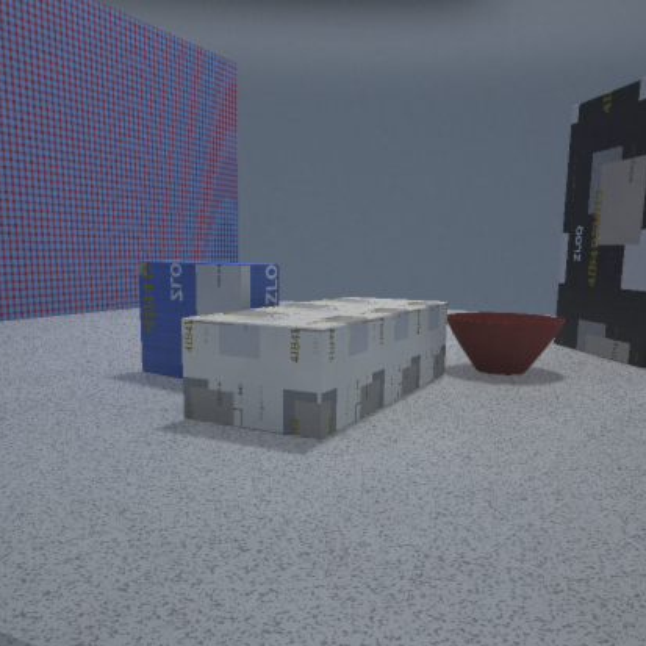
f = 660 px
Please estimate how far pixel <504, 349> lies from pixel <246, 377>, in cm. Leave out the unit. 22.4
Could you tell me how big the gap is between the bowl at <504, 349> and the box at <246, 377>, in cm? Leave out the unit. 0.7
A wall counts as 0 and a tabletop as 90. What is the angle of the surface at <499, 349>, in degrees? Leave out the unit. 33
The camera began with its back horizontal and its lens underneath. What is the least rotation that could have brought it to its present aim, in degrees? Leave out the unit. 84
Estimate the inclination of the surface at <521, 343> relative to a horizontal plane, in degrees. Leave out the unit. 58
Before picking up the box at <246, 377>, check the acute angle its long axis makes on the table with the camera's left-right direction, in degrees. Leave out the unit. 63
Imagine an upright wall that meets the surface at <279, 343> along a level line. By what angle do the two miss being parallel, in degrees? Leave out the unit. 0
